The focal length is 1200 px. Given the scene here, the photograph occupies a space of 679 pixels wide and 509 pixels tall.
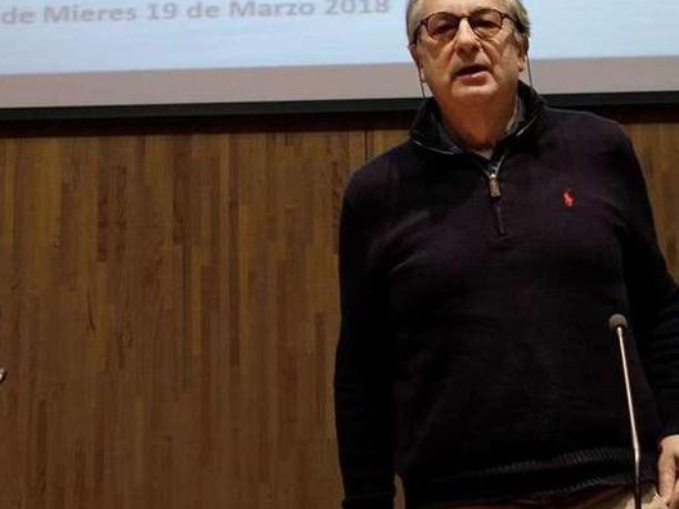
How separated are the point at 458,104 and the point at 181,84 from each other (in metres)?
1.74

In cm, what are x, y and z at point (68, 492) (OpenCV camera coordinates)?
(-71, 62, 316)

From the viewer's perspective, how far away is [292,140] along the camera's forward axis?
3.28m

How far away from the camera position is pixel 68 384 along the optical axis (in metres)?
3.22

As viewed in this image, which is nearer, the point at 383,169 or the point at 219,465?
the point at 383,169

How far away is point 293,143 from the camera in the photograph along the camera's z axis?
3.28m

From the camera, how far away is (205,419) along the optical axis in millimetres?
3169

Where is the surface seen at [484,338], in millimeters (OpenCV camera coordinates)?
(188, 109, 1546)

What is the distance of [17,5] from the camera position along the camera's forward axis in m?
3.37

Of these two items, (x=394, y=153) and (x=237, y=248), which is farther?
(x=237, y=248)

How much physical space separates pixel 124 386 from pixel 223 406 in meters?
0.27

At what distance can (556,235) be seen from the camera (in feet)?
5.19

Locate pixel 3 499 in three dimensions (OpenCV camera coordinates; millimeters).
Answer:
(-878, 641, 3177)

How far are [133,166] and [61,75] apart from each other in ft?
1.05

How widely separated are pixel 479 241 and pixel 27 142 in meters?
2.07

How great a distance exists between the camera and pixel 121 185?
10.9ft

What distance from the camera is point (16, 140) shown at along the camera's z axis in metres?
3.36

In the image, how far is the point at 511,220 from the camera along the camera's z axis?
5.23 feet

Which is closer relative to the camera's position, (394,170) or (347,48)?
(394,170)

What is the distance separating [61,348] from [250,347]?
1.66ft

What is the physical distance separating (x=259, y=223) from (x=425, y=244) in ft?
5.44
